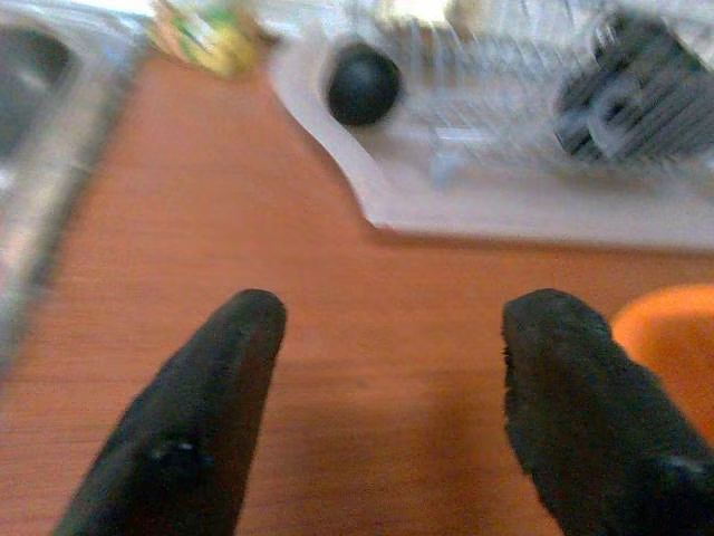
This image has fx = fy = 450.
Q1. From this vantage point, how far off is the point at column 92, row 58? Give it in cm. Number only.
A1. 31.7

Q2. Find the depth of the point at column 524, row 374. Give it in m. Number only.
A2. 0.084

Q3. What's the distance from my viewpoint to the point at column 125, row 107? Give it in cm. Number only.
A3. 28.3

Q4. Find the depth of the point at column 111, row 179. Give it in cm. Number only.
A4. 22.4

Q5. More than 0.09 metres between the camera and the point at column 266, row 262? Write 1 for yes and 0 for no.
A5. 1

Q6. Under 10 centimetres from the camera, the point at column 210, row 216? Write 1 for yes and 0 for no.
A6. 0

